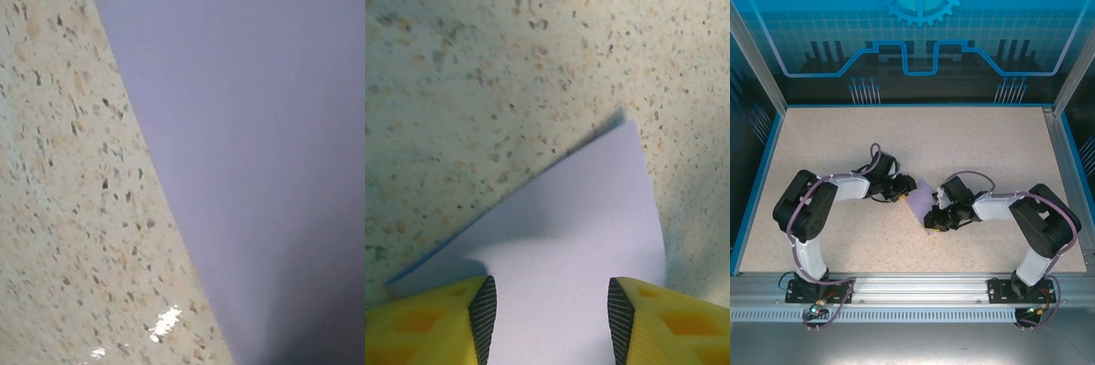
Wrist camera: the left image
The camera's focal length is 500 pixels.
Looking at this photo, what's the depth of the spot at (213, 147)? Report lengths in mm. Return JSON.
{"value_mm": 87}
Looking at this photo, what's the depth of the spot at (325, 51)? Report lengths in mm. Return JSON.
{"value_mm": 66}
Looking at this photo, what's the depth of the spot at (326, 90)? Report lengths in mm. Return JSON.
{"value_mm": 67}
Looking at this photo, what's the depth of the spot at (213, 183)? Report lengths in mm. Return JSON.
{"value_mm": 89}
